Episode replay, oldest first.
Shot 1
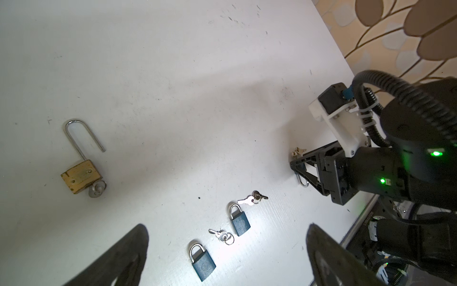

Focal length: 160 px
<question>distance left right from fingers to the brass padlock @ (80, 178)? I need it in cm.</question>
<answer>left: 17.1 cm</answer>
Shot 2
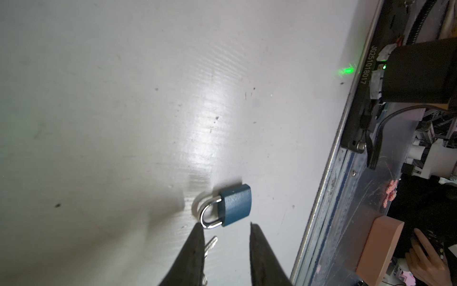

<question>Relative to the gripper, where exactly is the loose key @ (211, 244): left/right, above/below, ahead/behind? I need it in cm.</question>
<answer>left: 1.2 cm, then down: 3.4 cm, then forward: 1.7 cm</answer>
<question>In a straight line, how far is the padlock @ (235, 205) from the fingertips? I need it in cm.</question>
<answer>2.4 cm</answer>
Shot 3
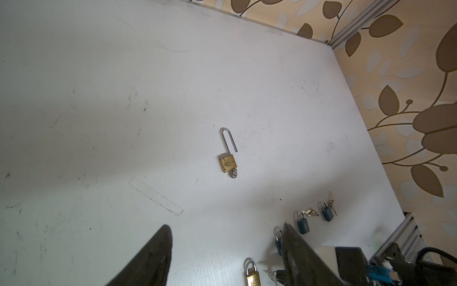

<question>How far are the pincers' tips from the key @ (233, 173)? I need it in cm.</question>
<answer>21.8 cm</answer>
